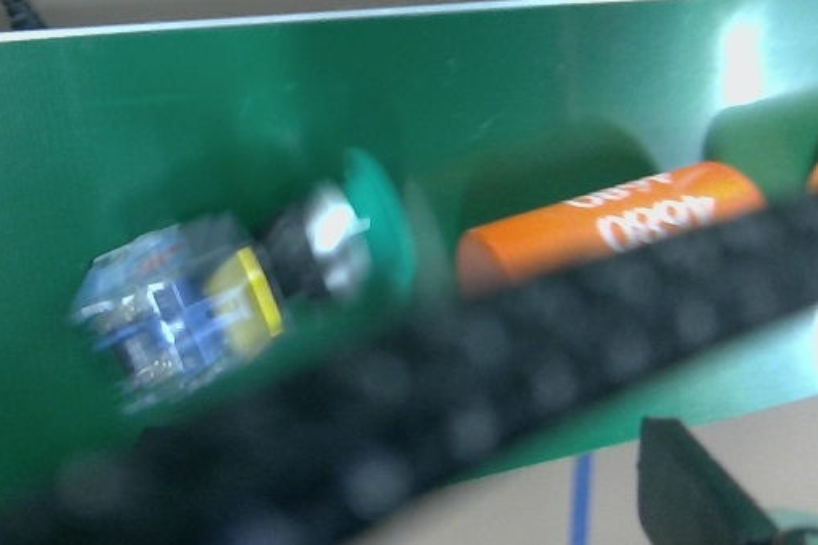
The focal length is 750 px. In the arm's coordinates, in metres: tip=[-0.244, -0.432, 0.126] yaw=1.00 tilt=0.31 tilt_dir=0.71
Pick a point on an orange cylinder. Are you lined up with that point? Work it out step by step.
Orange cylinder: at (626, 215)
Spot straight below the gripper: (403, 437)
Offset right in the image: about 0.088 m
Offset up in the image: about 0.030 m
Image right, in the arm's axes = (cos(yaw), sin(yaw)) = (cos(1.00), sin(1.00)) = (0.540, 0.841)
Image up, in the arm's axes = (-sin(yaw), cos(yaw)) = (-0.841, 0.540)
Move = offset right * image right + offset up * image up = 0.088 * (0.540, 0.841) + 0.030 * (-0.841, 0.540) = (0.022, 0.090) m
Goal = tip + move = (-0.244, -0.432) + (0.022, 0.090) = (-0.222, -0.342) m
Length of the move = sqrt(0.022^2 + 0.090^2) = 0.093 m
Lined up (within 0.02 m)? 0.093 >= 0.02, so no
